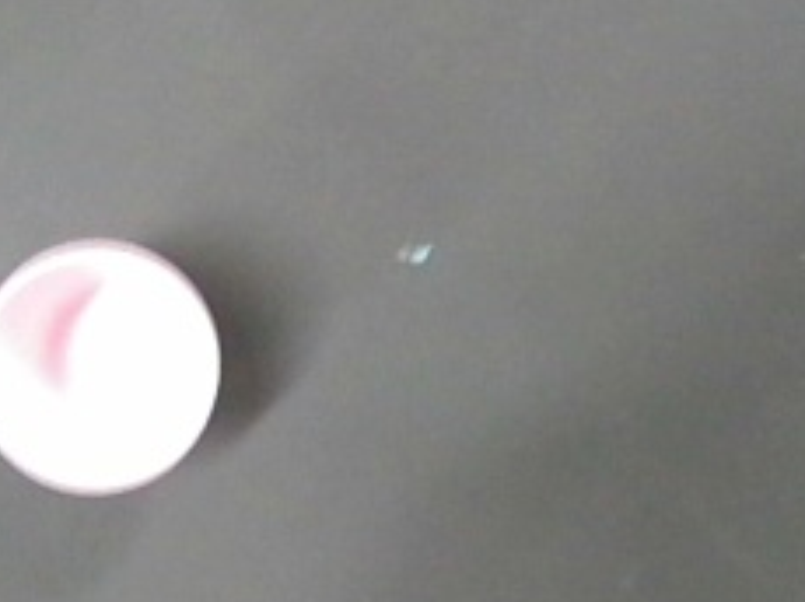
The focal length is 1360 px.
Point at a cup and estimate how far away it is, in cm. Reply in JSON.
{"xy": [99, 369], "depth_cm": 50.4}
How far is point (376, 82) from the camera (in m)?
0.521
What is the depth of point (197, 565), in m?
0.525
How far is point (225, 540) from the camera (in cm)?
52.7
